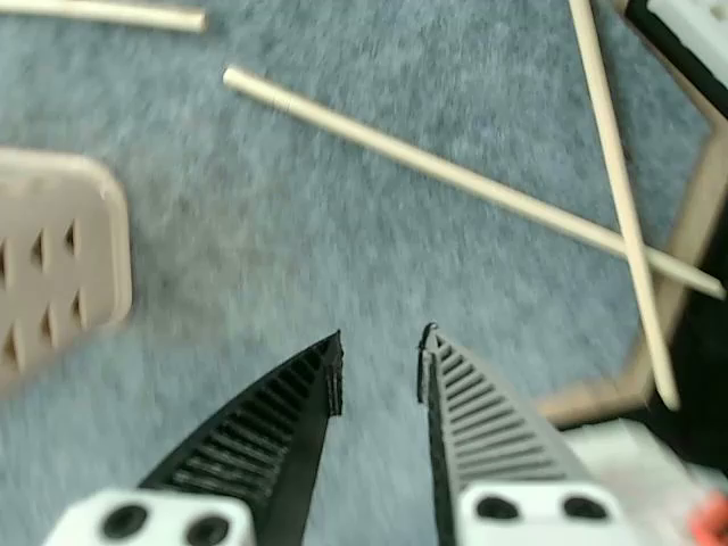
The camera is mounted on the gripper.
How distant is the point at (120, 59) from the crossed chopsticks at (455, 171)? 13.5 centimetres.
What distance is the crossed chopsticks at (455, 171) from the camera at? 18.7 centimetres.
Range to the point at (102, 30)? 19.6 centimetres.
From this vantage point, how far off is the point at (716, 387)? 19.2 centimetres.
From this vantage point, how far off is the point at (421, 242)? 19.7 centimetres.
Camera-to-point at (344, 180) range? 19.5 centimetres.
